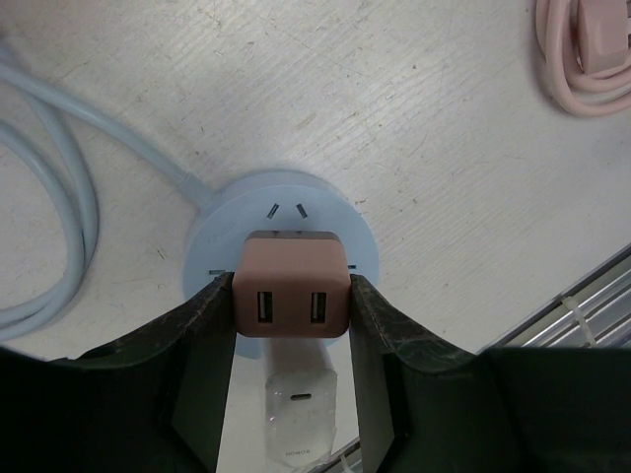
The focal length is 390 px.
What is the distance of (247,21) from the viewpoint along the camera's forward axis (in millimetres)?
174

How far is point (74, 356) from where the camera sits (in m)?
0.221

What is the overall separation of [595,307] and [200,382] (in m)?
0.317

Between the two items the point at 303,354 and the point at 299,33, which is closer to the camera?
the point at 303,354

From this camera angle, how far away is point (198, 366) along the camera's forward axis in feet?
0.308

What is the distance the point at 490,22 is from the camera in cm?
19.5

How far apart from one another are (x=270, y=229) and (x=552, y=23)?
6.70 inches

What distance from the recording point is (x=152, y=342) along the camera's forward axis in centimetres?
8.1

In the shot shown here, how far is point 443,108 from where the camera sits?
0.681ft

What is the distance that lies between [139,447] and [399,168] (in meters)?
0.186

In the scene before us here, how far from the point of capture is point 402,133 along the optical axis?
209 mm

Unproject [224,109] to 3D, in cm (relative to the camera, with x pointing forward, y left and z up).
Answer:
(18.6, 4.0, 6.3)

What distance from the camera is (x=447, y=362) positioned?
67 mm

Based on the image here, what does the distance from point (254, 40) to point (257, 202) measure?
0.075m

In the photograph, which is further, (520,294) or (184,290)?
(520,294)

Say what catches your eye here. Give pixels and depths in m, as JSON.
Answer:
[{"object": "whitish charger block", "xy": [301, 404], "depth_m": 0.156}, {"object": "brownish-pink plug", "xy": [291, 296], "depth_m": 0.129}, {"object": "round light-blue socket", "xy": [296, 202], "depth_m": 0.181}]

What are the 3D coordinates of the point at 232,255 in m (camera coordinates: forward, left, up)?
(0.186, 0.036, -0.007)

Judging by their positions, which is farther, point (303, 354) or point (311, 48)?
point (311, 48)
